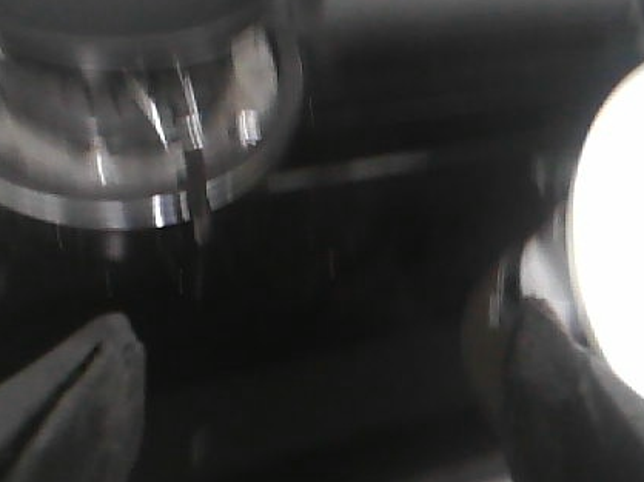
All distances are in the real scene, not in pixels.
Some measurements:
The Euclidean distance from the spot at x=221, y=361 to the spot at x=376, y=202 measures 10.7 centimeters.
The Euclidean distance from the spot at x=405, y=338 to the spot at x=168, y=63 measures 14.8 centimeters.
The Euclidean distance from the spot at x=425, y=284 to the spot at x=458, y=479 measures 8.4 centimeters.
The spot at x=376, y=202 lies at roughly 35.7 centimeters from the camera.
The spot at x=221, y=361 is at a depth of 30.5 centimeters.
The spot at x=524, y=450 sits 10.7 centimeters from the camera.
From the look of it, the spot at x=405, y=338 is 32.2 centimeters from the camera.
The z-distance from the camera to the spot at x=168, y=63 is 28.8 centimeters.
